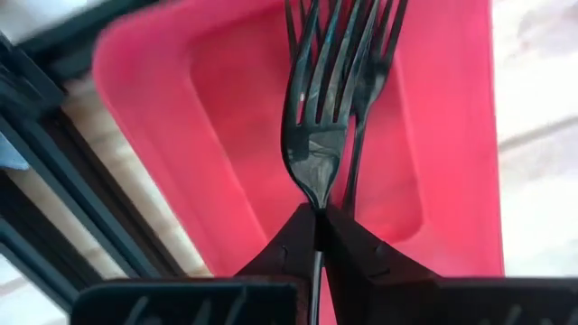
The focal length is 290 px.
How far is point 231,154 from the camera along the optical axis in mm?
174

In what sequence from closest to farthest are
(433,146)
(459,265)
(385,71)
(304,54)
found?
(304,54), (385,71), (433,146), (459,265)

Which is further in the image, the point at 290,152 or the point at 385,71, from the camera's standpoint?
the point at 385,71

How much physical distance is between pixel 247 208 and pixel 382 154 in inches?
3.59

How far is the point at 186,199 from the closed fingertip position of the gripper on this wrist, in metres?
0.061

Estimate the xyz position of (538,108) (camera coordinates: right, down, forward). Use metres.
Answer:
(0.150, -0.034, 0.176)

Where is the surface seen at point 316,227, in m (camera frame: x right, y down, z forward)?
(0.007, 0.018, 0.087)

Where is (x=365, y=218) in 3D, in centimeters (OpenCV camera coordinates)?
(5.0, 3.7, 20.0)

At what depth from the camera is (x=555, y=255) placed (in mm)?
224

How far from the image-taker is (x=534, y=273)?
23.1cm

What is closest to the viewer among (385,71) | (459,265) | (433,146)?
(385,71)

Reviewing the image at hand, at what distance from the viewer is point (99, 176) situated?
6.57 inches

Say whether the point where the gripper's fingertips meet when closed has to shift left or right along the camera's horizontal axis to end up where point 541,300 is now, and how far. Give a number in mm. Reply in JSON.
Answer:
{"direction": "right", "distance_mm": 20}

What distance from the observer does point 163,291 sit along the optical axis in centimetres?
3.4

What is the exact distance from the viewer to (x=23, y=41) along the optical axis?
128 millimetres

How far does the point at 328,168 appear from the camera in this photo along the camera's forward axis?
0.318 feet

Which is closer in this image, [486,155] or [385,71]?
[385,71]

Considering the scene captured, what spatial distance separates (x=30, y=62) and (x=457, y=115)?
0.720 ft

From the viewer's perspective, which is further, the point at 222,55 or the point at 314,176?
the point at 222,55

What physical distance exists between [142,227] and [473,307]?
0.625ft

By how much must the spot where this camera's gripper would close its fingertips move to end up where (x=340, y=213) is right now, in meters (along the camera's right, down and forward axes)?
(0.006, -0.003, -0.014)

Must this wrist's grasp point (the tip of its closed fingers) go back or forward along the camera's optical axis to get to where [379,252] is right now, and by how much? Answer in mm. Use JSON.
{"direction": "back", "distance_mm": 41}

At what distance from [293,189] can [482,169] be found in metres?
0.123

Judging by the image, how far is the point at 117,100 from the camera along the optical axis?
3.97 inches

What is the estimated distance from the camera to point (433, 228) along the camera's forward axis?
207 mm

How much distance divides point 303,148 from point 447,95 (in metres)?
0.118

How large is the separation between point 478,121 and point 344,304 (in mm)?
154
